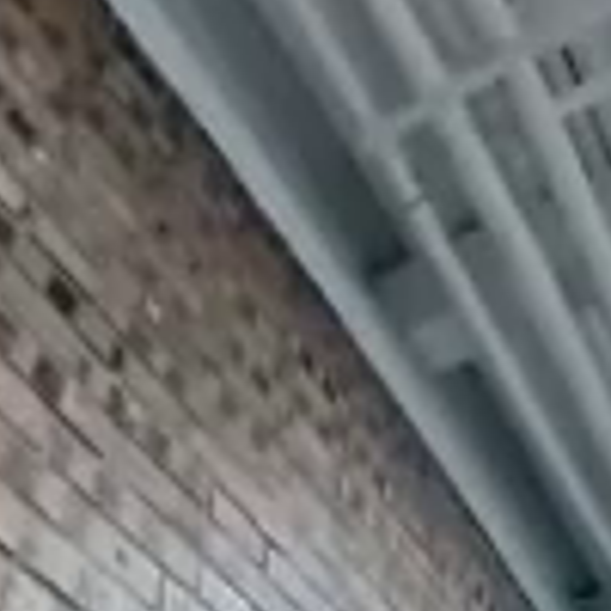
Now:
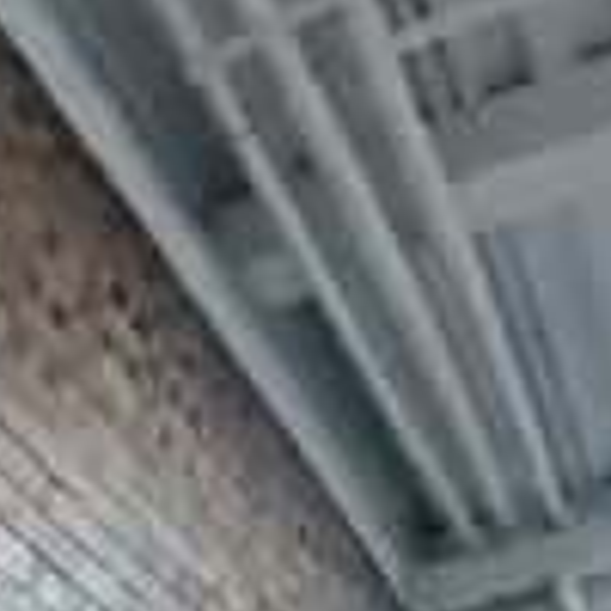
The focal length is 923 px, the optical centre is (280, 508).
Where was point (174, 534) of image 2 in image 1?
[371, 593]
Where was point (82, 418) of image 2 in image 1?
[286, 480]
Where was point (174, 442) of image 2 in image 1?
[365, 504]
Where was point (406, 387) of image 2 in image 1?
[570, 445]
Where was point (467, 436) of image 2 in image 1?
out of view
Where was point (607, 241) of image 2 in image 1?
out of view
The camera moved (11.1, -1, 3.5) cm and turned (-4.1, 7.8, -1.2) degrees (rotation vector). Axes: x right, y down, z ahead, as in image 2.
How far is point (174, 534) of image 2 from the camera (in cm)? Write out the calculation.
In image 1: (371, 593)
Lens distortion: small
With the camera's turn undone = (371, 593) rotated by (4.1, -7.8, 1.2) degrees = (244, 527)
Shift in x = 244 - 174 = 70 px
Pixels from centre = 244 - 280 = -36 px
Depth = (focal length × move right - pixels from centre × move ahead) / shift = (923 × 11.1 - (-36) × 3.5) / 70 = (10245.3 - (-126)) / 70 = 10371.3 / 70 = 148.2 cm
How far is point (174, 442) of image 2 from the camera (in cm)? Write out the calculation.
In image 1: (365, 504)
Lens distortion: small
With the camera's turn undone = (365, 504) rotated by (4.1, -7.8, 1.2) degrees = (240, 438)
Shift in x = 240 - 174 = 66 px
Pixels from centre = 240 - 280 = -40 px
Depth = (focal length × move right - pixels from centre × move ahead) / shift = (923 × 11.1 - (-40) × 3.5) / 66 = (10245.3 - (-140)) / 66 = 10385.3 / 66 = 157.4 cm
